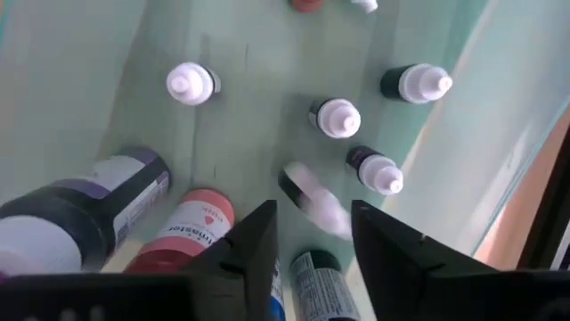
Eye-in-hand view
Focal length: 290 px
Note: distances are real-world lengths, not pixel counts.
The distance from point (492, 98) to point (111, 204) is 20.6 cm.
From the viewpoint of this photo, the small food coloring bottles at (338, 117) is 13.0 cm away.
The depth of point (111, 204) is 10.9 cm.
